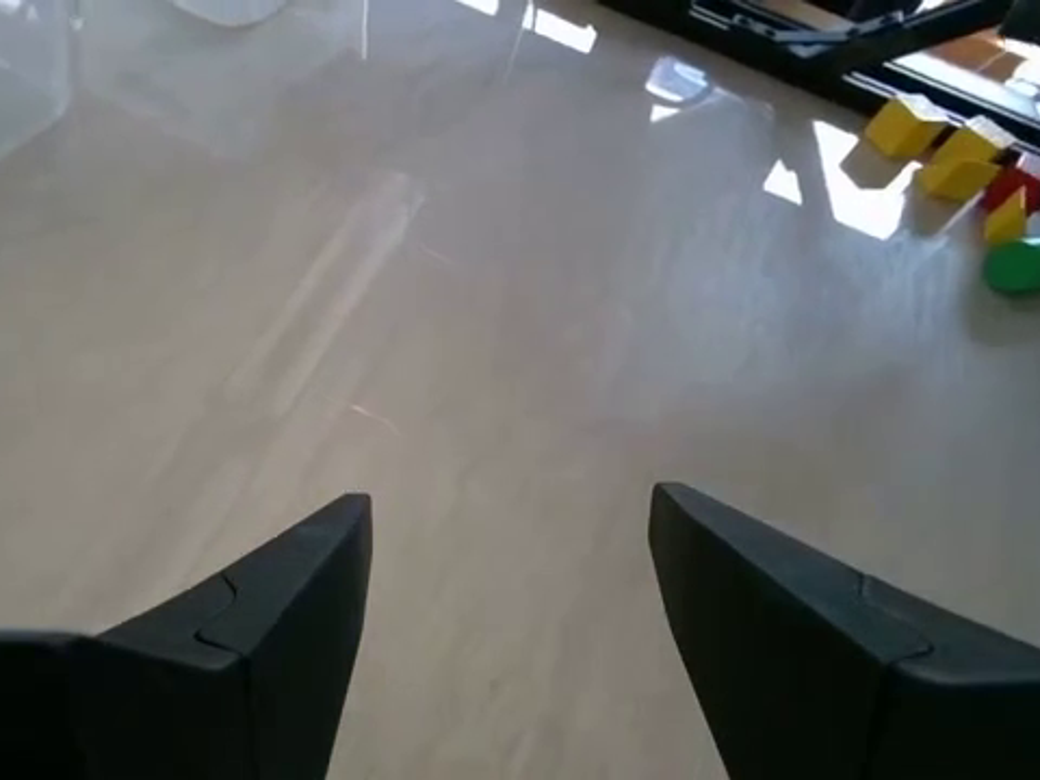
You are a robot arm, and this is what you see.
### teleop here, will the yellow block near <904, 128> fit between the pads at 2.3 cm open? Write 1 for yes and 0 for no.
0

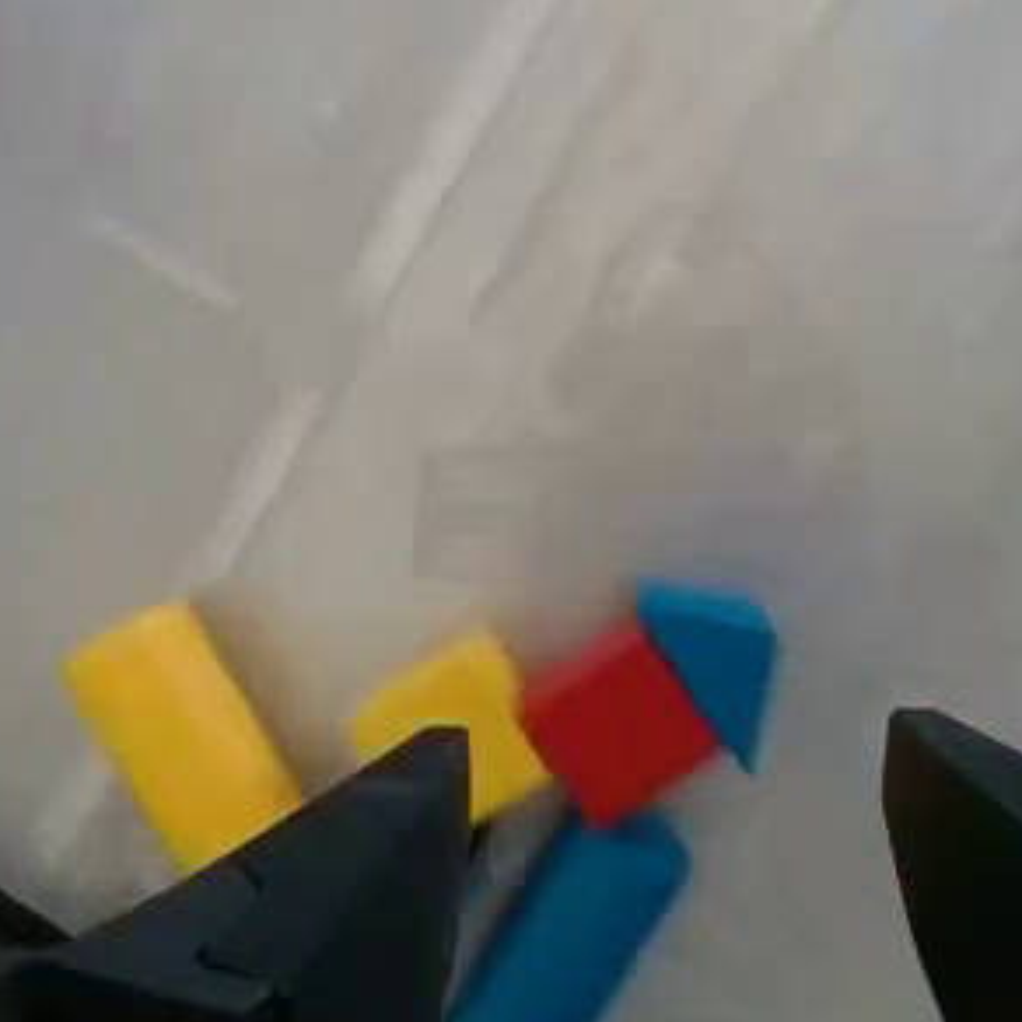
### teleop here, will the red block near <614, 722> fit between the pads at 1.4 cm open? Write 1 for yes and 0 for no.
0

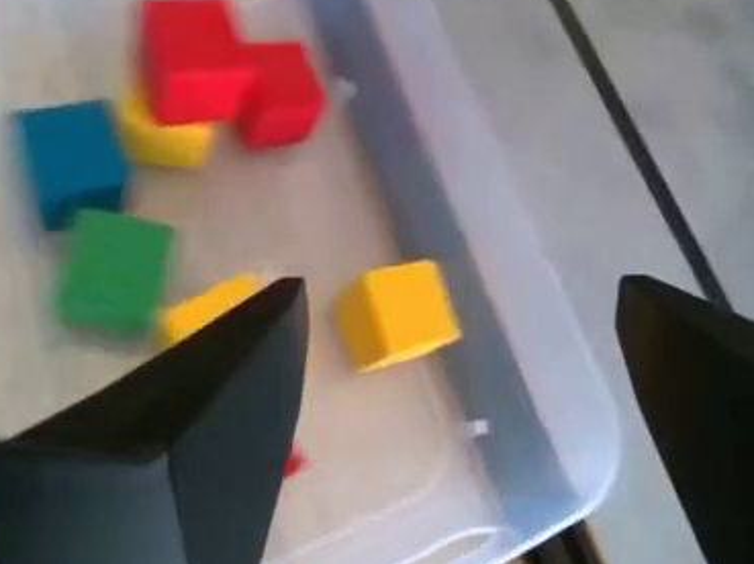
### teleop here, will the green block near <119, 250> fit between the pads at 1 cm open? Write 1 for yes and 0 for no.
0

